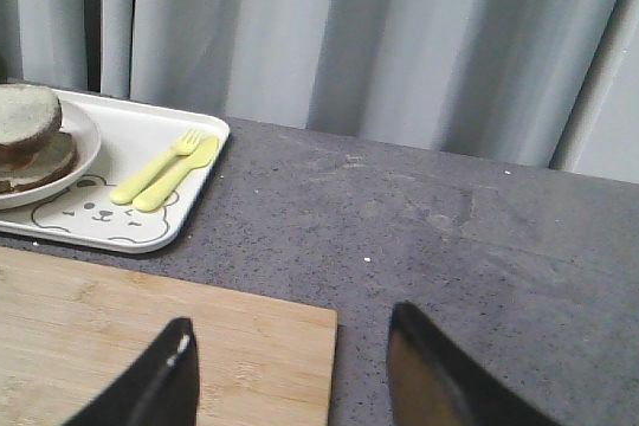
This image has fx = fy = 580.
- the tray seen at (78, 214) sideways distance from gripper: Left by 18 centimetres.
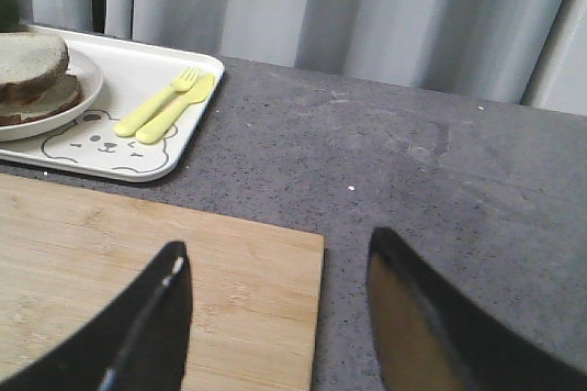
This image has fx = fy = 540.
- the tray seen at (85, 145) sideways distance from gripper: Left by 18 centimetres.
